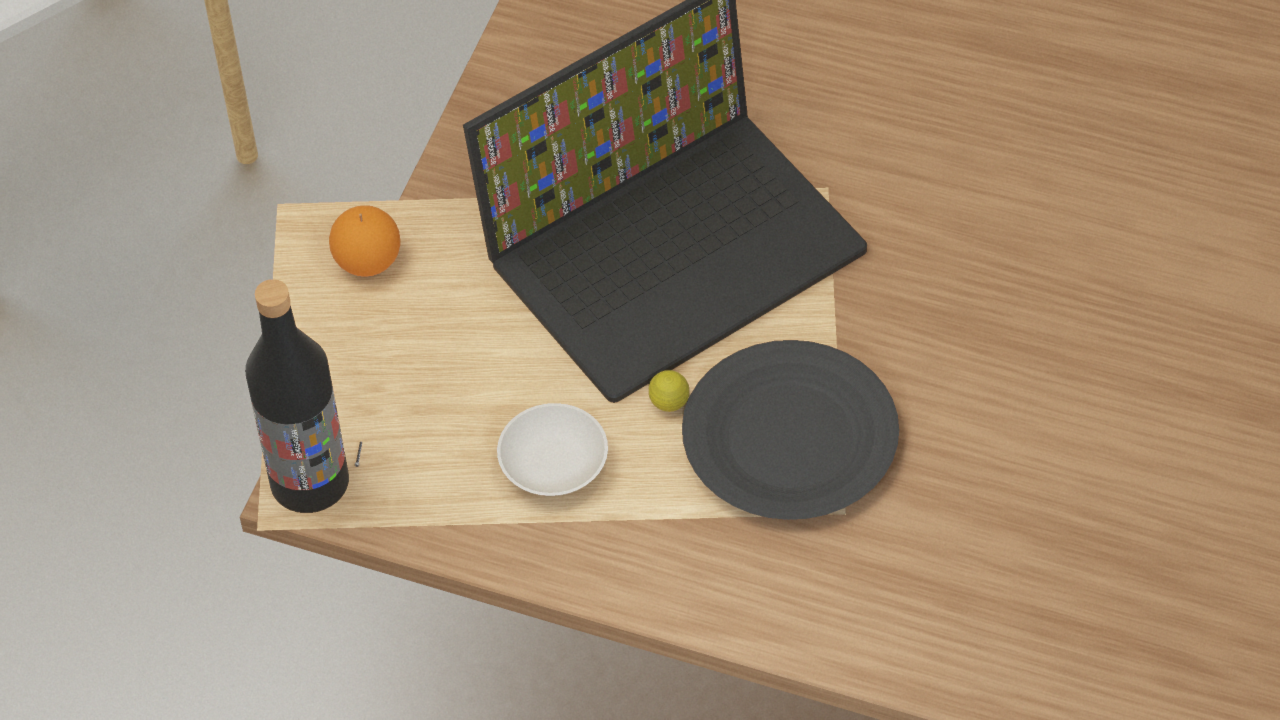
As the crow flies, pixel 182,61 to the bottle @ 295,408 is 1.50m.
When the ball @ 669,391 and pixel 75,145 are compared by distance to the camera, the closer is the ball @ 669,391.
From the viewpoint of this photo, the bottle @ 295,408 is 3.17m away.
Relative to the camera, the laptop @ 648,201 sits at a depth of 3.50m.
Pixel 234,379 and pixel 1059,690 differ in depth, and the closer of them is pixel 1059,690.
Between pixel 182,61 and pixel 733,16, the one closer to the camera is pixel 733,16.
